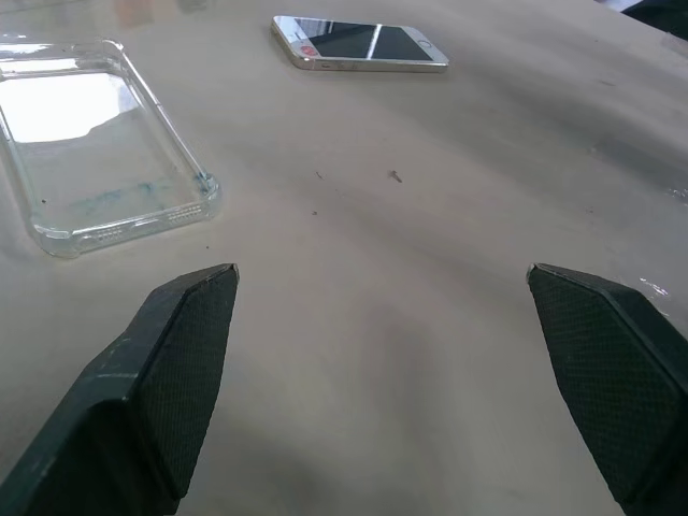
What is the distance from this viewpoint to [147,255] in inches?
5.37

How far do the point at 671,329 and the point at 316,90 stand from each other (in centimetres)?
20.6

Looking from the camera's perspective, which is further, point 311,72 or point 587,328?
point 311,72

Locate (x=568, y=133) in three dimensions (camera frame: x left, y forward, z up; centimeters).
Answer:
(-14.5, 27.2, 8.2)

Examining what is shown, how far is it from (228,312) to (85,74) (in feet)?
0.540

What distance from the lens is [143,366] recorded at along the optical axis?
0.195 ft

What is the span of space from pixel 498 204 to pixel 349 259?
8.9 centimetres

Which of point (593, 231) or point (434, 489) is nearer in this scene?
point (434, 489)

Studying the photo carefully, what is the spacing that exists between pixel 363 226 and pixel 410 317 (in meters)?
0.044

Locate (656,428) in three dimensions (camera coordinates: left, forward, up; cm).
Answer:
(-4.6, 6.1, -2.5)

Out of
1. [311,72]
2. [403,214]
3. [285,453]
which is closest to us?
[285,453]

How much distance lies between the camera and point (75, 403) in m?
0.055

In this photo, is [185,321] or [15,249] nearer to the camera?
[185,321]

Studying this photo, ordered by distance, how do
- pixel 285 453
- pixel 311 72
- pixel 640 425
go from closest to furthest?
pixel 640 425 < pixel 285 453 < pixel 311 72

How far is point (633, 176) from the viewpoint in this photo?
0.255 metres

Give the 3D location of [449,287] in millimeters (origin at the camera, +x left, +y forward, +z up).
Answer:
(-39, 156, -10)

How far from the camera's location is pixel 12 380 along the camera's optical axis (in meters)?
0.102

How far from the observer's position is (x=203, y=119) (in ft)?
0.618

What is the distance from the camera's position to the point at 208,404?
0.081 meters

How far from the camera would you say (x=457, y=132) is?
238mm

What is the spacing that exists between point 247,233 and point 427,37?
10.16 inches

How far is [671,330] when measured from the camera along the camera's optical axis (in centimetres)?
6.7

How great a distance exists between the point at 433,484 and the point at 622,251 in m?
0.157
